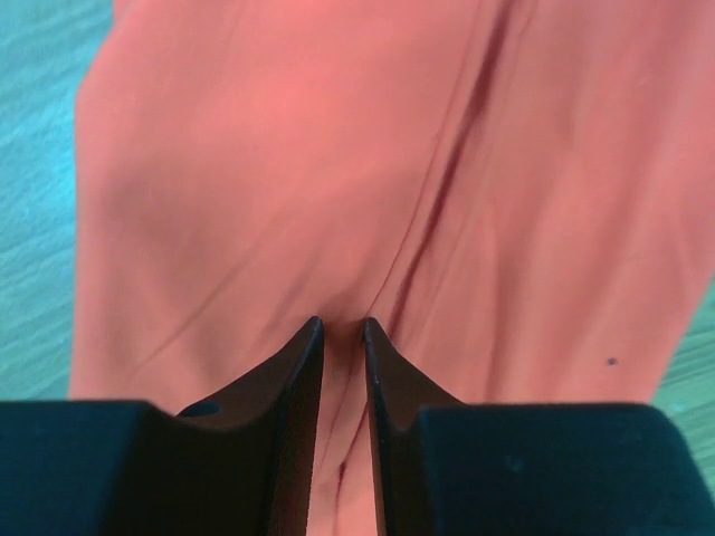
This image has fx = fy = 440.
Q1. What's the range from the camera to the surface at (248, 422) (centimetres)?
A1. 6.2

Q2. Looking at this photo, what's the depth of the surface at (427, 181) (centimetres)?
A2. 14.3

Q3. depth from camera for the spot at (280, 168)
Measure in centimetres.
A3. 13.8

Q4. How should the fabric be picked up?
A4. Pinch a raised fold of the cloth gently between the fingertips and lift it slowly so it doesn't slip or snag.

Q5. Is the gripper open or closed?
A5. The gripper is slightly open, with a narrow gap between its two fingertips.

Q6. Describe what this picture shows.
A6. Two dark gripper fingers point at a folded, wrinkled piece of coral-coloured fabric with a small dark spot on it, lying on a green-blue surface.

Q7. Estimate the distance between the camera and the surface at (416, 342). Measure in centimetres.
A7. 15.9

